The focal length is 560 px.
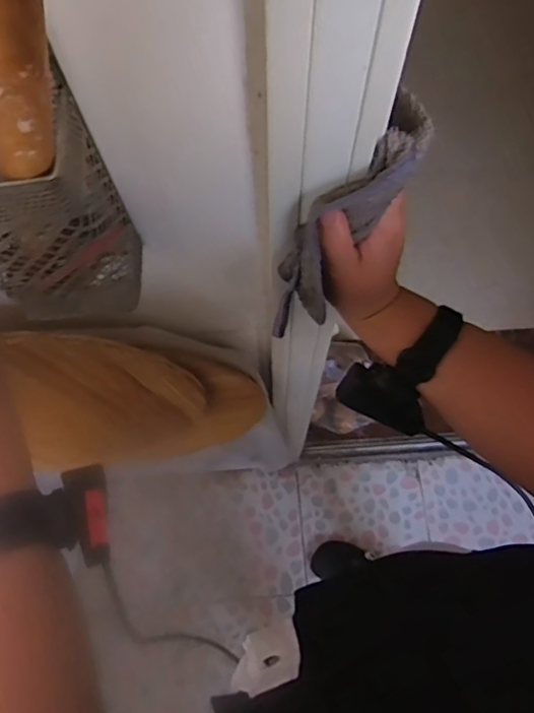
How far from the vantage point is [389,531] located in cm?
146.5

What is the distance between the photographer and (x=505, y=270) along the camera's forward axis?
1.768 metres

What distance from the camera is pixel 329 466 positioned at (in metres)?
1.515

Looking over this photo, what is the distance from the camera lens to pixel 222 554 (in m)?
1.439

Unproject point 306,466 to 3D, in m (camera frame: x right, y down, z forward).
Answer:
(0.105, 0.295, 1.510)

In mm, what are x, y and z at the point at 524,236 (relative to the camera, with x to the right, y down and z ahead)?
(811, -379, 1778)

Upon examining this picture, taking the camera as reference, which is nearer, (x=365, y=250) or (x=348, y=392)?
(x=365, y=250)

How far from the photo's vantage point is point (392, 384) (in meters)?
0.439

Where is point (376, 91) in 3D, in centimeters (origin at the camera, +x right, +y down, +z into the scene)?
(5.4, -13.0, 27.7)

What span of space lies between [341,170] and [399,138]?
3.7 cm

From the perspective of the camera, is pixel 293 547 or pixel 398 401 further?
pixel 293 547

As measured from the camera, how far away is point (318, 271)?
0.376m

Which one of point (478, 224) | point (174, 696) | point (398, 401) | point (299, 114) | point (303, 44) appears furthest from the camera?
point (478, 224)

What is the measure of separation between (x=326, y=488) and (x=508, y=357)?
1.150 meters

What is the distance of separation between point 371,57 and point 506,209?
168.8 centimetres

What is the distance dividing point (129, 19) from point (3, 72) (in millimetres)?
92

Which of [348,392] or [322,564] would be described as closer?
[348,392]

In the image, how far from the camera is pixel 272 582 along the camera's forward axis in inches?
56.00

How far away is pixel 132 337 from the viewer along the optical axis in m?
0.525

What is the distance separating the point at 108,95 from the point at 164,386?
1.148ft

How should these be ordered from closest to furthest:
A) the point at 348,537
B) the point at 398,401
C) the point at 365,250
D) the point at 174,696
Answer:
the point at 365,250
the point at 398,401
the point at 174,696
the point at 348,537

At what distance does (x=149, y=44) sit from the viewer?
0.844 ft

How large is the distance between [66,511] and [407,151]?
1.080ft
